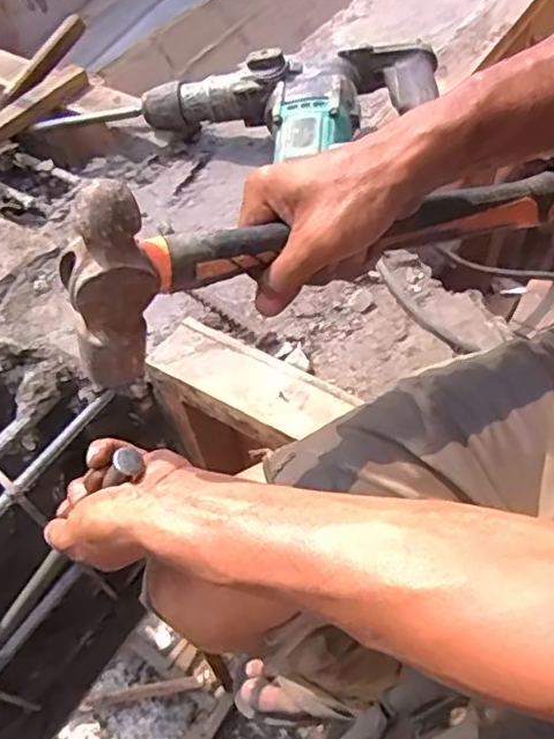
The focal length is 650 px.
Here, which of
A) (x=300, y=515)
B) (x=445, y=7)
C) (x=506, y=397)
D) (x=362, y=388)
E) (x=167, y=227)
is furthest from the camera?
(x=445, y=7)

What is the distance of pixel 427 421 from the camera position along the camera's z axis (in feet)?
1.438

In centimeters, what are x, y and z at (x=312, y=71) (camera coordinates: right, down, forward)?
(4.2, -34.9, 75.7)

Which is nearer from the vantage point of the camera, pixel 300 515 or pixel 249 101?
pixel 300 515

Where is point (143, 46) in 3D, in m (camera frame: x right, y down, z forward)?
(-0.221, -0.537, 1.083)

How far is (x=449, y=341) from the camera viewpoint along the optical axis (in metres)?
0.637

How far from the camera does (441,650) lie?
28.9 centimetres

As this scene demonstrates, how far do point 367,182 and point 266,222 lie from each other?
64 mm

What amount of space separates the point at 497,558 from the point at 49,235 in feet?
2.066

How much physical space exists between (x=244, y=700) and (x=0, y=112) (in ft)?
2.657

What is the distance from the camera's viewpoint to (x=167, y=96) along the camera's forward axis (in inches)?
31.63

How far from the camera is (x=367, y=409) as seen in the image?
1.562 feet

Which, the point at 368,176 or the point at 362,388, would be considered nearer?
the point at 368,176

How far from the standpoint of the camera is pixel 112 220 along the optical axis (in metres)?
0.314

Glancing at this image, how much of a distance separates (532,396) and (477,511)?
0.487 ft

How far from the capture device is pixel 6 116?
861mm

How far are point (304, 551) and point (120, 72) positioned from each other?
3.182 ft

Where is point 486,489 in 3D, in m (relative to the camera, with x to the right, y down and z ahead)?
(0.136, 0.078, 0.424)

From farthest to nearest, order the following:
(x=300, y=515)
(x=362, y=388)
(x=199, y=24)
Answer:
(x=199, y=24) → (x=362, y=388) → (x=300, y=515)

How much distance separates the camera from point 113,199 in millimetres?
313

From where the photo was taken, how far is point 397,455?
0.434 meters

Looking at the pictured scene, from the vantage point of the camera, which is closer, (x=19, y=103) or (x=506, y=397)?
(x=506, y=397)

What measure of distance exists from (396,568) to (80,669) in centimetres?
66.3
